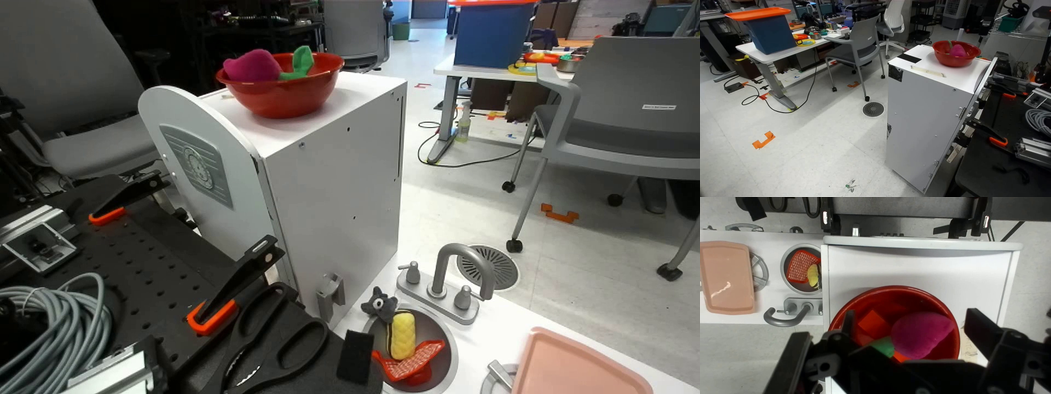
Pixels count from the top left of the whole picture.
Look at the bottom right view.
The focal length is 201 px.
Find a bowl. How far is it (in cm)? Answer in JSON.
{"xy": [894, 293], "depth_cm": 23.2}
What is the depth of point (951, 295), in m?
0.278
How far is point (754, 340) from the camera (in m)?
1.211
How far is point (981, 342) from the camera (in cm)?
13.2
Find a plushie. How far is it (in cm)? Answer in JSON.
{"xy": [919, 335], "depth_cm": 22.3}
